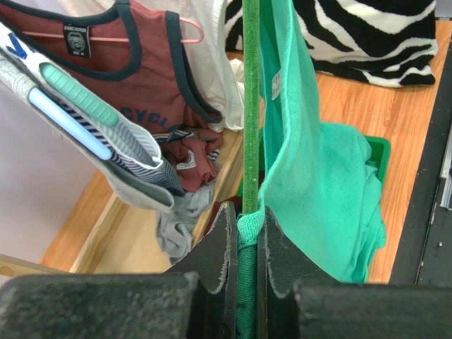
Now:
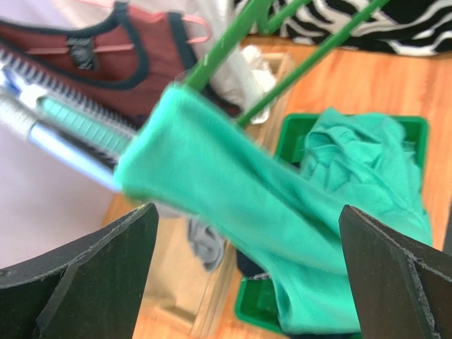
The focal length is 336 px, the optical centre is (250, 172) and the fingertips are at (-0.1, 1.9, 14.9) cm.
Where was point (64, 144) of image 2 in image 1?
[58, 109]
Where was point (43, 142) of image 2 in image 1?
[39, 103]
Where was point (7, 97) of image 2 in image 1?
[10, 60]
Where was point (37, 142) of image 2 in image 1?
[34, 103]
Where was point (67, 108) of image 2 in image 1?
[67, 77]
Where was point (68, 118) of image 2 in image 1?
[67, 86]
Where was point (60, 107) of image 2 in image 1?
[60, 74]
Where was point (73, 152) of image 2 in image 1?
[67, 117]
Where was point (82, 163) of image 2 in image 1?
[74, 128]
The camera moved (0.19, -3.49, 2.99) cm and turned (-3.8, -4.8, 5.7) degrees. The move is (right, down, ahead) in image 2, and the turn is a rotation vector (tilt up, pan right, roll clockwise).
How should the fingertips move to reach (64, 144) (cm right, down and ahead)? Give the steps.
In image 1: (58, 109)
Lens distortion: small
Corrected for the turn = (58, 109) rotated by (3.8, 4.8, -5.7) degrees = (85, 106)
Shift in y = 106 - 144 = -38 px
Pixels from centre = 106 - 172 = -66 px
Depth = (focal length × move down - pixels from centre × move ahead) / shift = (336 × (-3.49) - (-66) × 2.99) / (-38) = (-1172.64 - (-197.34)) / (-38) = -975.3 / (-38) = 25.7 cm
Right of the camera ≈ -14.5 cm
Down from the camera ≈ -2.1 cm
From the fingertips = (right, down, depth) - fingertips = (-14.5, -2.1, 25.7) - (-0.1, 1.9, 14.9) = (-14.4, -4.0, 10.8) cm
Between the fingers? no
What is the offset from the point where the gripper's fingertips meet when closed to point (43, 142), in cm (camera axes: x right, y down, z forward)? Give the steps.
In image 1: (39, 103)
Lens distortion: small
Corrected for the turn = (39, 103) rotated by (3.8, 4.8, -5.7) degrees = (67, 103)
Shift in y = 103 - 142 = -39 px
Pixels from centre = 103 - 172 = -69 px
Depth = (focal length × move down - pixels from centre × move ahead) / shift = (336 × (-3.49) - (-69) × 2.99) / (-39) = (-1172.64 - (-206.31)) / (-39) = -966.33 / (-39) = 24.8 cm
Right of the camera ≈ -15.5 cm
Down from the camera ≈ -2.2 cm
From the fingertips = (right, down, depth) - fingertips = (-15.5, -2.2, 24.8) - (-0.1, 1.9, 14.9) = (-15.4, -4.1, 9.9) cm
Between the fingers? no
